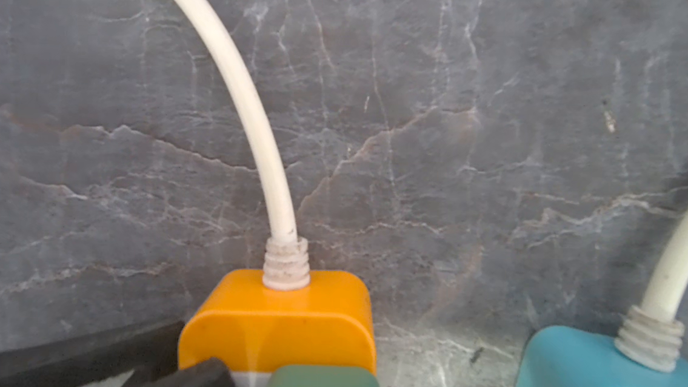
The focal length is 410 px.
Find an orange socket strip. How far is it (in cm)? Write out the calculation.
Location: (277, 319)
Opposite edges: (188, 321), (372, 321)
Size in pixels = 372 - 188 = 184 px
Real size: about 4.5 cm
Depth = focal length * real size / size in pixels = 410 * 4.5 / 184 = 10.0 cm
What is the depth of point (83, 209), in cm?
13.4
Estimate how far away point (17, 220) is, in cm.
13.7
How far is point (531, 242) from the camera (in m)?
0.122
